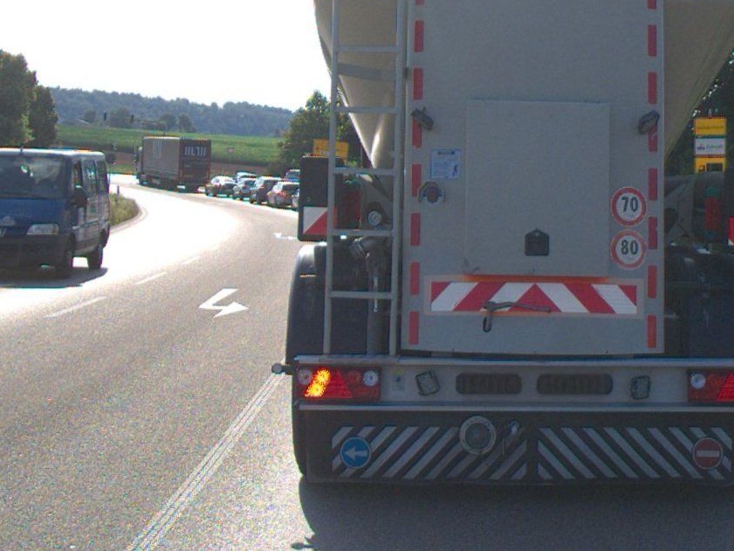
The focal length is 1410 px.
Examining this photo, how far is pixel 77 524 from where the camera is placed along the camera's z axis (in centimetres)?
678

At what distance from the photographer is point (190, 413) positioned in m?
10.2

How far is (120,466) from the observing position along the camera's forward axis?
8.16 meters

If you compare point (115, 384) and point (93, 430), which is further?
point (115, 384)

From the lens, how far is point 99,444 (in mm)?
9021

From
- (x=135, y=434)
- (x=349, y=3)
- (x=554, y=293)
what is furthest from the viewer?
(x=135, y=434)

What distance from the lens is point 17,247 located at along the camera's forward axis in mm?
24355

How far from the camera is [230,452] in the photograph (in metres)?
8.54

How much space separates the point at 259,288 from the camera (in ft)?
76.0

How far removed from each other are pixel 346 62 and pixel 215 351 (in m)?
6.34

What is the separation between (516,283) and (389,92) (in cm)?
159

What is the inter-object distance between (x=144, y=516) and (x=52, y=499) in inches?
25.4

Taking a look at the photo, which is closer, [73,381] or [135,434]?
[135,434]

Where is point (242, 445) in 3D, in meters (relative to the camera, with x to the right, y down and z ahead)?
(-0.76, 1.00, 8.89)

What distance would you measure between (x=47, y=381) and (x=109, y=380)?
478mm

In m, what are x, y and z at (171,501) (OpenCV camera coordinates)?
(-0.97, 1.08, 7.26)

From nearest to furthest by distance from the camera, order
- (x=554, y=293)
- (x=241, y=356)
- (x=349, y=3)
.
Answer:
(x=554, y=293) < (x=349, y=3) < (x=241, y=356)

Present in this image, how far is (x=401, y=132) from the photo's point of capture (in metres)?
8.24

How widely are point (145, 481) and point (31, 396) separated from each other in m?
3.51

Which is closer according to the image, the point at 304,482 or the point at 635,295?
the point at 635,295

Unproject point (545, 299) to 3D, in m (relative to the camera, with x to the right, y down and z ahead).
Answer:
(0.89, 0.12, 7.02)

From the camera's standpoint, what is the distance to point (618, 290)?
7.04 metres

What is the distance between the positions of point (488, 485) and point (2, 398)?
463 cm
